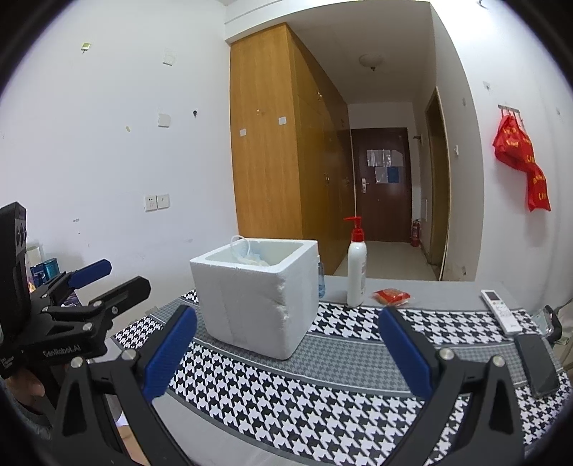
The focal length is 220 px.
Estimate the distance from the camera to the point at (300,345). Use a full sentence.
Answer: Relative to the camera, the point at (300,345) sits at a depth of 36.0 centimeters.
Let me know the depth of the point at (263,168). Use a full sentence.
Answer: The distance from the camera to the point at (263,168) is 160.5 centimeters.
Of the point at (152,304) and the point at (341,134), is the latter farther from the camera?
Answer: Yes
Taking depth into account, what's the distance between the point at (410,403) and the point at (339,114)? Use a full sentence.
Answer: From the point at (410,403) to the point at (339,114) it is 331.8 centimeters.
